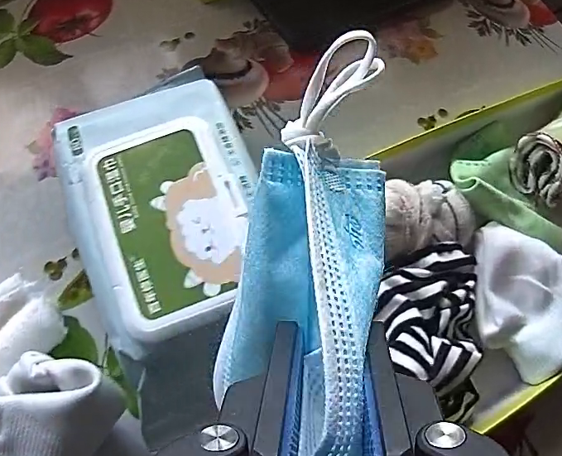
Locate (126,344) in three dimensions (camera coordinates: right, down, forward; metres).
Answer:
(-0.064, 0.048, 0.199)

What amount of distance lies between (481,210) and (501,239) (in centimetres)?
2.0

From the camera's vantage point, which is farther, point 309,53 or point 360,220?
point 309,53

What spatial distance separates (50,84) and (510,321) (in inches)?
12.62

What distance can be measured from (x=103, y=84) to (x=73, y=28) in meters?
0.063

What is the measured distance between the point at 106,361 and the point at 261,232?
164 mm

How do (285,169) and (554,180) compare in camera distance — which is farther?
(554,180)

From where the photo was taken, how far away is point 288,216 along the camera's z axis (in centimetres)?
13.1

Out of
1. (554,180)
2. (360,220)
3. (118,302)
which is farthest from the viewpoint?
(554,180)

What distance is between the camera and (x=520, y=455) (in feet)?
0.818

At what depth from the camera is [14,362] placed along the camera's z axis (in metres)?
0.226

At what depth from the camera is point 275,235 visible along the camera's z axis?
0.432ft

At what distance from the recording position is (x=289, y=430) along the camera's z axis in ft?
0.285

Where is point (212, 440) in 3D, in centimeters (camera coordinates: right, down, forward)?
(-1.2, 3.7, 8.2)

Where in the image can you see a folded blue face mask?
(302,248)

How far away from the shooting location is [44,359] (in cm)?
20.9

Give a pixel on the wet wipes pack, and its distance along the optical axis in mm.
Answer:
(154, 216), 214 mm

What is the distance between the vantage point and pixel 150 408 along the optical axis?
8.31 inches

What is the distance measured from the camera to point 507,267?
251 millimetres
